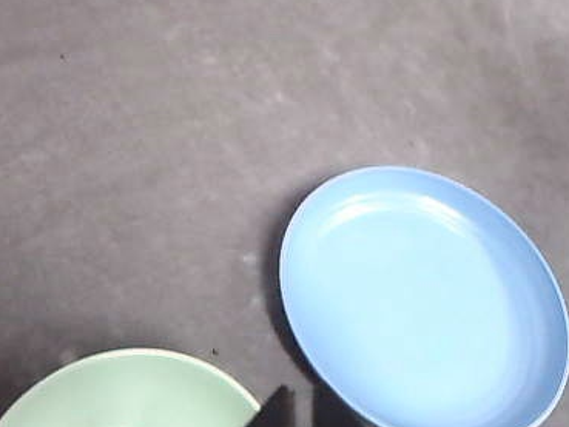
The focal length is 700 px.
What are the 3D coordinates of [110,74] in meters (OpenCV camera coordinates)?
(-0.123, -0.098, 0.503)

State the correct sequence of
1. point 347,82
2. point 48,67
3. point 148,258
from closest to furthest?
point 148,258 → point 48,67 → point 347,82

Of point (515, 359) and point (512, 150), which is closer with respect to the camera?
point (515, 359)

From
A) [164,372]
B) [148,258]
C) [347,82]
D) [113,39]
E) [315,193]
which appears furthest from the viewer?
[347,82]

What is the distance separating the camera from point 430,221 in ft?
1.630

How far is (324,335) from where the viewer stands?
0.421 meters

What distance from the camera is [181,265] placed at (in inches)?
16.94

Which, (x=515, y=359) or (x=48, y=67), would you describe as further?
(x=48, y=67)

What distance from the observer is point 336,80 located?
1.863ft

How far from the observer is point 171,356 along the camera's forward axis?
13.60 inches

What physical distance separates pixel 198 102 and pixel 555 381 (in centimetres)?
30.7

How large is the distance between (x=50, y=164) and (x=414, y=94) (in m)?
0.299

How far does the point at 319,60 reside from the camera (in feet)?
1.891

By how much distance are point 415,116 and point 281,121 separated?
0.119 m

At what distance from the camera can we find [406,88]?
23.11 inches

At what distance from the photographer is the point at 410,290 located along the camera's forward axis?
460 millimetres

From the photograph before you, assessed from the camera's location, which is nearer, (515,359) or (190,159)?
(515,359)

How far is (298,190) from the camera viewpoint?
0.492m

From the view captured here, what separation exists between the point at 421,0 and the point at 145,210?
367mm

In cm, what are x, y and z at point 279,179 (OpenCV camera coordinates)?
(-0.3, -2.4, 49.2)

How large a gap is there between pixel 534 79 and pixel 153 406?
0.471 metres

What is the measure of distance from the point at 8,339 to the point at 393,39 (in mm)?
408

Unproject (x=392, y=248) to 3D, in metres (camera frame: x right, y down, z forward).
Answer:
(0.074, 0.024, 0.475)
